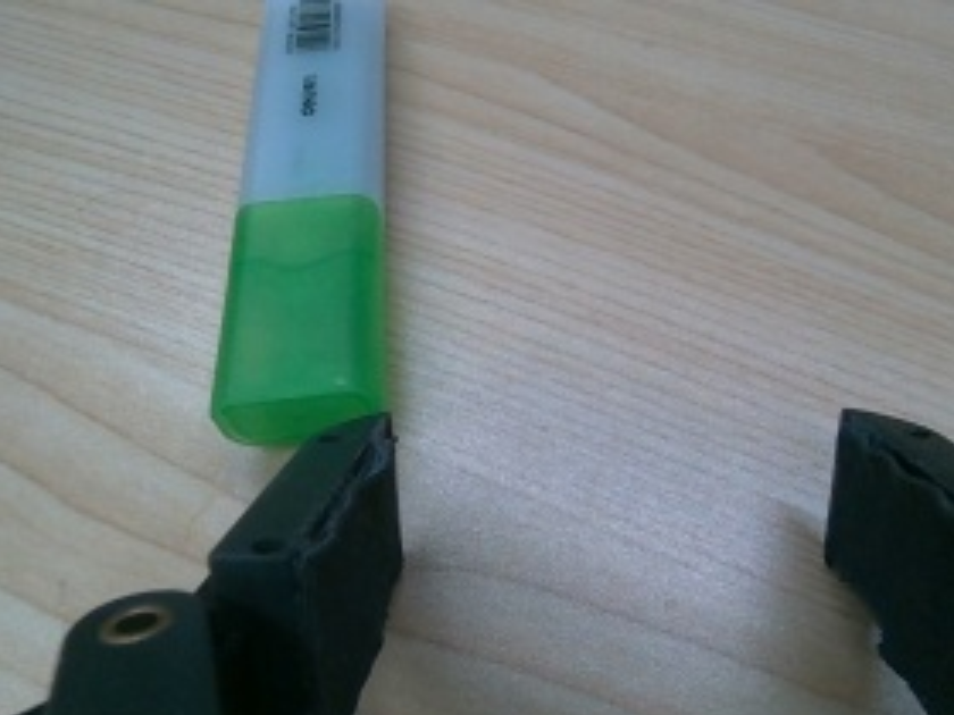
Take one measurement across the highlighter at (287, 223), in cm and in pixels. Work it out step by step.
Actual size ≈ 2.3 cm
Edges: (236, 223), (383, 223)
Size in the image = 383 - 236 = 147 px
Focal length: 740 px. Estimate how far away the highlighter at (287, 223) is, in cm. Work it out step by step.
Depth = focal length * actual size / size in the image = 740 * 2.3 / 147 = 11.6 cm
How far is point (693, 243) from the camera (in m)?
0.139
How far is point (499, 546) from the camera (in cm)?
10.9
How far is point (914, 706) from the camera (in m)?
0.097
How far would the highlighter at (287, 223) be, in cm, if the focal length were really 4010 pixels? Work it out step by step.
Depth = focal length * actual size / size in the image = 4010 * 2.3 / 147 = 62.7 cm
